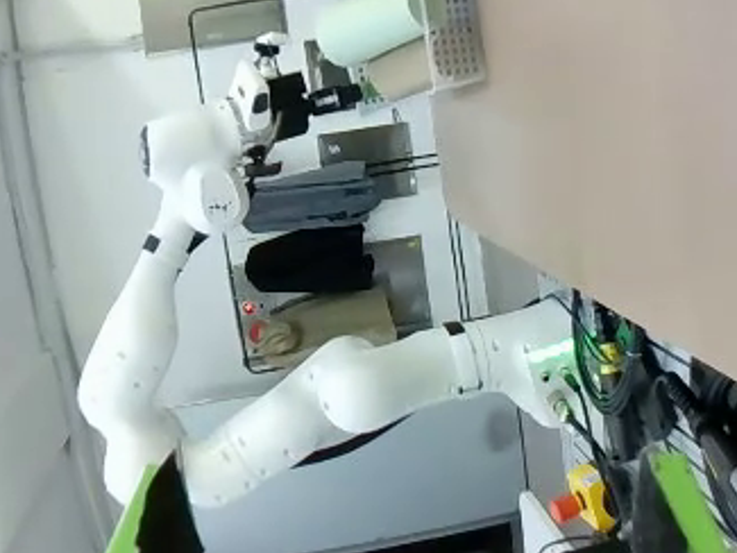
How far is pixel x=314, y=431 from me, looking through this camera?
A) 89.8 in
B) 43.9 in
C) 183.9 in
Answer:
B
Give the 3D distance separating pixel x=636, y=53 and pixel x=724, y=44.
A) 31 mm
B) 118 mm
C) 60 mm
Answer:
B
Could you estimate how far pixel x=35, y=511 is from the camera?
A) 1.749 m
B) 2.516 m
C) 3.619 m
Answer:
C
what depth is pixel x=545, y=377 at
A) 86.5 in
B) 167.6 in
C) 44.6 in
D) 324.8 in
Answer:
C
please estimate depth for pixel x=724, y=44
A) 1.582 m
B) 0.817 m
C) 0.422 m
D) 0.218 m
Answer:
C
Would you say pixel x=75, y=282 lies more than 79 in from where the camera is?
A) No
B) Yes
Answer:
B
